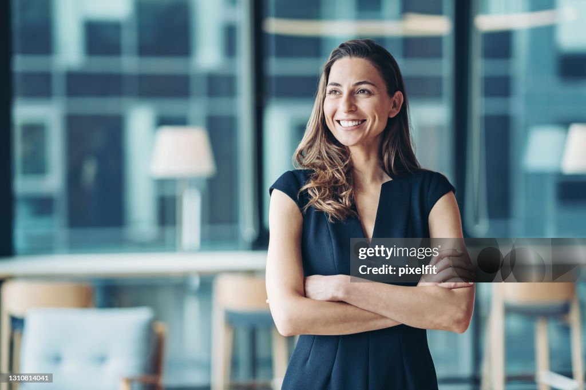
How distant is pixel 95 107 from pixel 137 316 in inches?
228

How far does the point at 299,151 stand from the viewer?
289 cm

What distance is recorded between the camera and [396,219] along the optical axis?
2.67m

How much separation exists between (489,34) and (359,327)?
7530mm

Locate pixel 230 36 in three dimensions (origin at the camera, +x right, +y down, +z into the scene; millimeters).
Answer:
(-525, -1339, 9961)

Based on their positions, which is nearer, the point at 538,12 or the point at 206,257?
the point at 206,257

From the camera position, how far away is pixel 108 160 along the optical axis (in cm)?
1005

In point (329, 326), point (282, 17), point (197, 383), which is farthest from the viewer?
point (282, 17)

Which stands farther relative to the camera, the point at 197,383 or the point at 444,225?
the point at 197,383

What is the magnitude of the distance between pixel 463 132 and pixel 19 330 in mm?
4036

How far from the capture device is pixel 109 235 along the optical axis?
33.1 ft

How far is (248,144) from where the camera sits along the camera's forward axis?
922cm

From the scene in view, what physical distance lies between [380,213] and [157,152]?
616 cm

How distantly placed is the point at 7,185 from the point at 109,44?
2.04m

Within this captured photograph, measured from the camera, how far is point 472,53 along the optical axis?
9477mm

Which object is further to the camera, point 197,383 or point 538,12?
point 538,12

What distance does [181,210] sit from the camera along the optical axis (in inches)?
368

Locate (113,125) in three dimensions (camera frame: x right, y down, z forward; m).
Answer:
(-1.58, -0.61, 10.34)

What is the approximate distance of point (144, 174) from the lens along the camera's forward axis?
10117 millimetres

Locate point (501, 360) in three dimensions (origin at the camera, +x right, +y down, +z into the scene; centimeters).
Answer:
(138, 110, 780)

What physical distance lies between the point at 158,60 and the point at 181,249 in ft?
7.05

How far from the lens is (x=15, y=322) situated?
7.38 m

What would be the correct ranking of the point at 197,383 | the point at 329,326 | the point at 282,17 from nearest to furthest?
the point at 329,326, the point at 197,383, the point at 282,17
